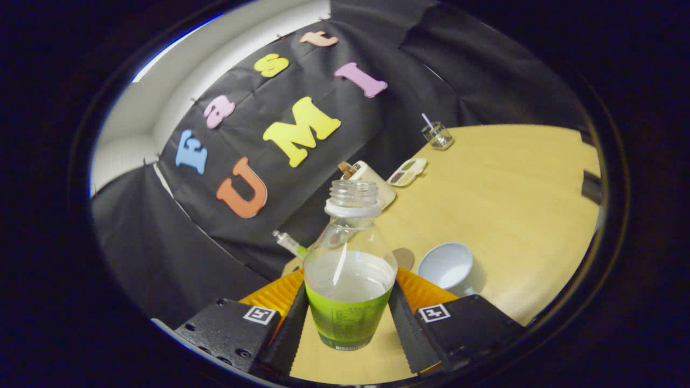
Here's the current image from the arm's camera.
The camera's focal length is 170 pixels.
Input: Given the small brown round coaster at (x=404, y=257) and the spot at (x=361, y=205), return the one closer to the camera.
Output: spot at (x=361, y=205)
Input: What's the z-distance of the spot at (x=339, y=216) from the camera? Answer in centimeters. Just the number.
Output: 9.8
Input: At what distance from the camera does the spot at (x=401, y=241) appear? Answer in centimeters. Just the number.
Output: 42.2
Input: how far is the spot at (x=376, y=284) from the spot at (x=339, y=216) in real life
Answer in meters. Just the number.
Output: 0.055
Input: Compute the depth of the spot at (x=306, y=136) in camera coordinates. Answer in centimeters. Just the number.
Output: 78.6
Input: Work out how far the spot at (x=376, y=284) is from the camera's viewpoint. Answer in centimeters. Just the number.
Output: 9.4
